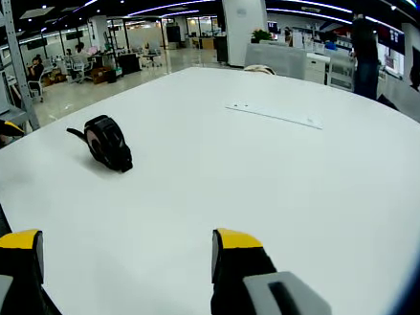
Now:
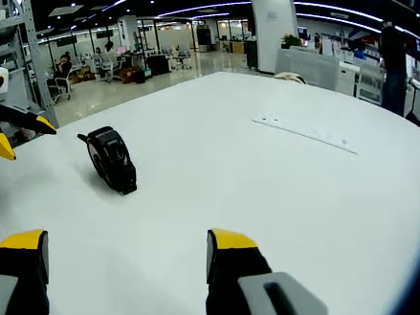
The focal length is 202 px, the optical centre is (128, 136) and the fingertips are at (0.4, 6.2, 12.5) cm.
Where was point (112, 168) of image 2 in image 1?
[110, 150]
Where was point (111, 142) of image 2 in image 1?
[109, 127]
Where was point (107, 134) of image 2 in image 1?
[104, 121]
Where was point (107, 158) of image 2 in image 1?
[106, 141]
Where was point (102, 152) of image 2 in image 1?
[101, 136]
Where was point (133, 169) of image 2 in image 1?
[128, 151]
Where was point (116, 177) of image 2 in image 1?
[114, 157]
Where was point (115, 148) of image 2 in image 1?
[113, 132]
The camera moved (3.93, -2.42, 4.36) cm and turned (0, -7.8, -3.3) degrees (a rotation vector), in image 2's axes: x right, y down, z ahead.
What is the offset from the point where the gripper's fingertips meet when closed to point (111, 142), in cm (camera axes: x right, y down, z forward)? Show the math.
Match in image 1: (109, 127)
Lens distortion: small
With the camera's turn undone = (109, 127) rotated by (0, 7.8, 3.3) degrees = (137, 127)
Disparity in x = 137 - 111 = 26 px
Pixels from centre = 137 - 128 = 9 px
Depth = (focal length · move right - pixels from centre · move ahead) / disparity = (202 · 3.93 - 9 · 4.36) / 26 = (793.86 - 39.24) / 26 = 754.62 / 26 = 29.0 cm
Right of the camera = (x - centre x) · depth / focal length = (111 - 128) · 29.0 / 202 = -2.4 cm
Down from the camera = (y - centre y) · depth / focal length = (142 - 136) · 29.0 / 202 = 0.9 cm
From the fingertips = (right, down, depth) - fingertips = (-2.4, 0.9, 29.0) - (0.4, 6.2, 12.5) = (-2.8, -5.3, 16.5) cm
Would closing now pinch that exact spot? no
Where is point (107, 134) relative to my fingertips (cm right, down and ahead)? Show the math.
Match in image 1: (104, 121)
Lens distortion: small
With the camera's turn undone = (104, 121) rotated by (0, 7.8, 3.3) degrees = (132, 121)
Disparity in x = 132 - 107 = 25 px
Pixels from centre = 132 - 128 = 4 px
Depth = (focal length · move right - pixels from centre · move ahead) / disparity = (202 · 3.93 - 4 · 4.36) / 25 = (793.86 - 17.44) / 25 = 776.42 / 25 = 31.1 cm
Right of the camera = (x - centre x) · depth / focal length = (107 - 128) · 31.1 / 202 = -3.2 cm
Down from the camera = (y - centre y) · depth / focal length = (134 - 136) · 31.1 / 202 = -0.3 cm
From the fingertips = (right, down, depth) - fingertips = (-3.2, -0.3, 31.1) - (0.4, 6.2, 12.5) = (-3.6, -6.5, 18.6) cm
Would closing now pinch that exact spot? no
